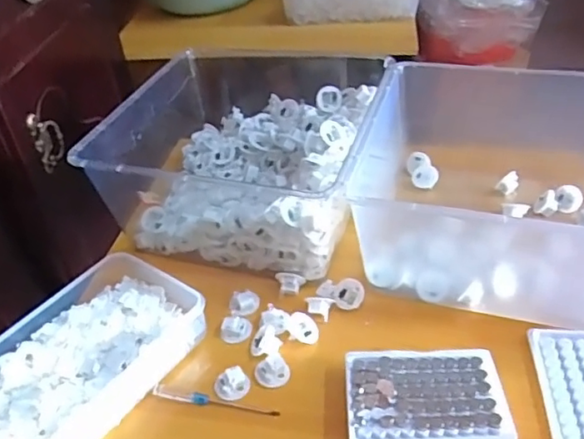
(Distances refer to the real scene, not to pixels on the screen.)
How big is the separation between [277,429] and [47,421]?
206mm

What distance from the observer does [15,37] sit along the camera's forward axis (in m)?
0.710

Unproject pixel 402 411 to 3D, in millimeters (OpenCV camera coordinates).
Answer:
(92, 159, 482)

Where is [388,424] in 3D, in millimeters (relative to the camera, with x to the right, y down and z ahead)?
(79, 168, 475)

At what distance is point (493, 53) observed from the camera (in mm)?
1307

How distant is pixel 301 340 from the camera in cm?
57.7

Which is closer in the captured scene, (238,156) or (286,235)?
(286,235)

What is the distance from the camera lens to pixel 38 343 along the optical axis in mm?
571

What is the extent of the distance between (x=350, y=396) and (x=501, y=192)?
35.4 cm

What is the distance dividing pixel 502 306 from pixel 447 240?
9.3 centimetres

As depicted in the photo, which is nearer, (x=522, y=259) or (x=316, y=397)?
(x=316, y=397)

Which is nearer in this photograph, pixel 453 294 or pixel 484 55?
pixel 453 294

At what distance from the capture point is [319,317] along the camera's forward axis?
59.6 centimetres

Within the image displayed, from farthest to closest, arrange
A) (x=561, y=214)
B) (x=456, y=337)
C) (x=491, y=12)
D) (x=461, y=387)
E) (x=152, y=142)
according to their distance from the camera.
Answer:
1. (x=491, y=12)
2. (x=152, y=142)
3. (x=561, y=214)
4. (x=456, y=337)
5. (x=461, y=387)

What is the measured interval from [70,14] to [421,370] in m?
0.682

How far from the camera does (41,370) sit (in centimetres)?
55.3

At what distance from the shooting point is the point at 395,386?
1.651ft

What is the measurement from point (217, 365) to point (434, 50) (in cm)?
102.8

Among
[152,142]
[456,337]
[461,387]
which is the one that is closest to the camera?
[461,387]

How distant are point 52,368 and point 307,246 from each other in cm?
27.7

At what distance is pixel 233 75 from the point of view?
1.679m

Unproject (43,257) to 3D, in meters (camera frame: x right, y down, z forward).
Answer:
(-0.366, 0.056, 0.846)

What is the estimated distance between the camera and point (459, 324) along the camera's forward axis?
23.18 inches
